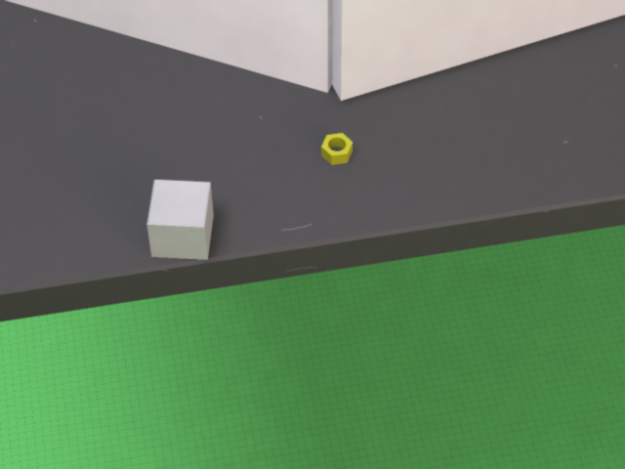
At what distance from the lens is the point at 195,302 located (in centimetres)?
202.5

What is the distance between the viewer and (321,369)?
1.97 metres

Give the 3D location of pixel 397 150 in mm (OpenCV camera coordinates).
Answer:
(50, -49, 958)

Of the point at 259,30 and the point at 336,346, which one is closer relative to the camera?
the point at 259,30

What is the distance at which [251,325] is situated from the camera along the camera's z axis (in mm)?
2003

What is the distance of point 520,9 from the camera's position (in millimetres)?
976

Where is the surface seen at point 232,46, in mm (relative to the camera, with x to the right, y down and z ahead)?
(-48, -114, 985)

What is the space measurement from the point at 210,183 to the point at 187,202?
0.061 feet

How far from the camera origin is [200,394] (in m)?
1.95

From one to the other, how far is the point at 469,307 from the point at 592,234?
7.82 inches

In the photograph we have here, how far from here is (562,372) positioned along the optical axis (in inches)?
77.17

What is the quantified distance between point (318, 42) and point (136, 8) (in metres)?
0.12

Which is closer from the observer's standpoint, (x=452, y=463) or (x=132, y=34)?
(x=132, y=34)

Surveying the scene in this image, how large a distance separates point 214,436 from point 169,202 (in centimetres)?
104.7

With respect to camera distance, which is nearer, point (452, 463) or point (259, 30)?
point (259, 30)

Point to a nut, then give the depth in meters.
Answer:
[334, 143], 0.957 meters

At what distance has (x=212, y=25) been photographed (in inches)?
38.50

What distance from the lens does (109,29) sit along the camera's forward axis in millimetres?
1018
